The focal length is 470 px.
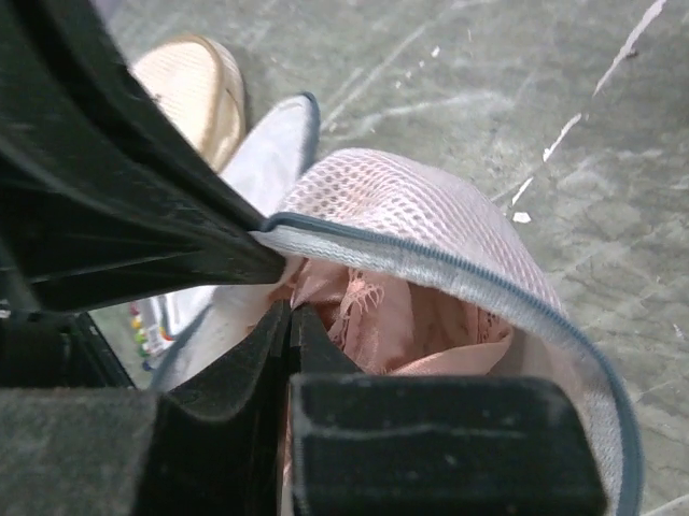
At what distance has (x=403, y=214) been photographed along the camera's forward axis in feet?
0.450

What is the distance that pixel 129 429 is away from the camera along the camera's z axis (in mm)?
31

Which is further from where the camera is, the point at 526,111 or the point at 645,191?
the point at 526,111

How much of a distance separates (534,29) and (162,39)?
0.356m

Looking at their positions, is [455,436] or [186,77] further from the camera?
[186,77]

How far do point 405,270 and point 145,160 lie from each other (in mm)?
74

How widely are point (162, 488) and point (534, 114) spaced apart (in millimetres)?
281

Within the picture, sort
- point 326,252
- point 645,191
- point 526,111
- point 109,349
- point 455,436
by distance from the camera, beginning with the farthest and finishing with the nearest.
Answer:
point 109,349 > point 526,111 > point 645,191 > point 326,252 > point 455,436

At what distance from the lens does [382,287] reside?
0.155m

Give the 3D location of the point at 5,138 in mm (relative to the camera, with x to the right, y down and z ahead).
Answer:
(-59, -21, 77)

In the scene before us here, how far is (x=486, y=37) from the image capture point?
29.4 cm

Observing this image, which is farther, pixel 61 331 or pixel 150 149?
pixel 61 331

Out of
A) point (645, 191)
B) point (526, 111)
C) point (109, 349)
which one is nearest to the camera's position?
point (645, 191)

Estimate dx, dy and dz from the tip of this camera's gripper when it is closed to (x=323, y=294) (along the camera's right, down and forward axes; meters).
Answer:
(0.009, -0.006, 0.013)

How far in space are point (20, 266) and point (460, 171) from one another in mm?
229

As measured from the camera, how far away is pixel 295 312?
133 mm

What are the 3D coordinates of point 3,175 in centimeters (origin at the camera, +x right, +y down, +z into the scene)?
(-7.2, -1.7, 9.2)

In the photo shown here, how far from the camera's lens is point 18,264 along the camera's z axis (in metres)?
0.115

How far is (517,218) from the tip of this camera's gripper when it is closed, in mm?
159

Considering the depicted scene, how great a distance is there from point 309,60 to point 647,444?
31.7 cm

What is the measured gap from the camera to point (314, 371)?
0.285ft

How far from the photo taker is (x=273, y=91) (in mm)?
364

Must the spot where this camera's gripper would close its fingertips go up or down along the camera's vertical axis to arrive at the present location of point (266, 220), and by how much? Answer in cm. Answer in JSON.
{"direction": "up", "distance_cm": 3.0}

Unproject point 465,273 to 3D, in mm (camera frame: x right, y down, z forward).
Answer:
(31, 4, 122)

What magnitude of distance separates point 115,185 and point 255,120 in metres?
0.275

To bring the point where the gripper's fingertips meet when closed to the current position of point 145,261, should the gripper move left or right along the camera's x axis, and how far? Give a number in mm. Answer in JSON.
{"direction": "left", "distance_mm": 49}

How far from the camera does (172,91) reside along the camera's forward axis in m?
0.366
